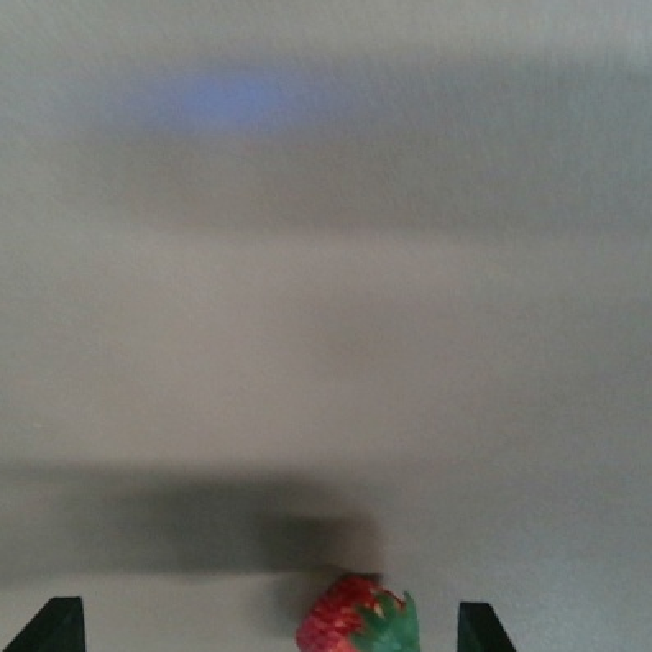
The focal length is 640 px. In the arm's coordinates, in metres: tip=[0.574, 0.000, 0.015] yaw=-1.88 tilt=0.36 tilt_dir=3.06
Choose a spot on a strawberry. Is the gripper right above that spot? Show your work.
Strawberry: at (357, 636)
Where the gripper would land: (275, 560)
Gap right in the image ≈ 0.020 m
Gap up in the image ≈ -0.008 m
Image right, in the arm's axes = (cos(yaw), sin(yaw)) = (cos(-1.88), sin(-1.88)) = (-0.304, -0.953)
Image up, in the arm's axes = (-sin(yaw), cos(yaw)) = (0.953, -0.304)
Move = gap right * image right + gap up * image up = 0.020 * (-0.304, -0.953) + (-0.008) * (0.953, -0.304) = (-0.014, -0.017) m
Target = tip + move = (0.574, 0.000) + (-0.014, -0.017) = (0.560, -0.017) m
Distance to move = sqrt((-0.014)^2 + (-0.017)^2) = 0.022 m
Lined up (within 0.02 m)? 0.022 >= 0.02, so no
